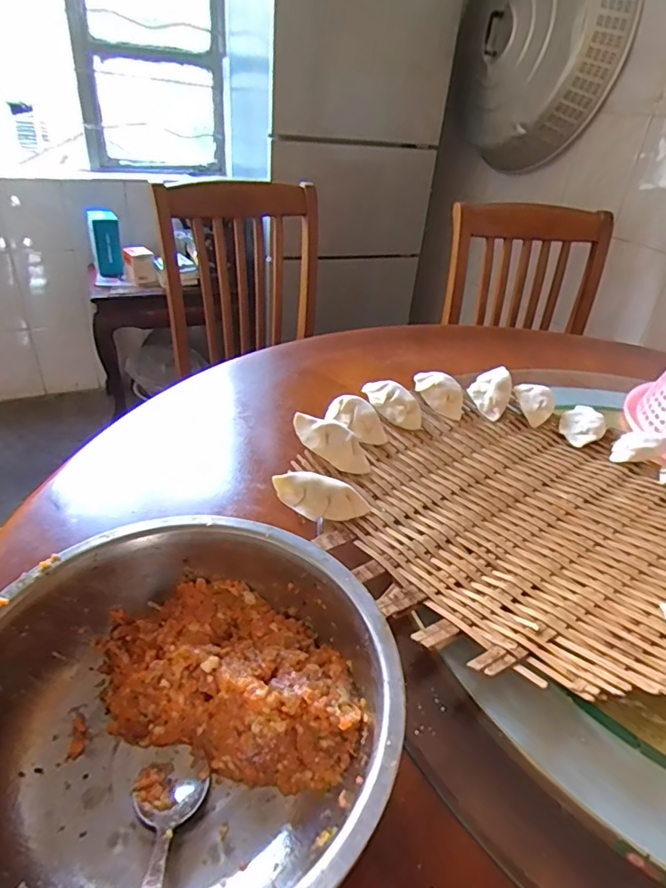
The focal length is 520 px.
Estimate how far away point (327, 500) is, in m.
0.398
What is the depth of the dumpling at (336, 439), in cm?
46.4
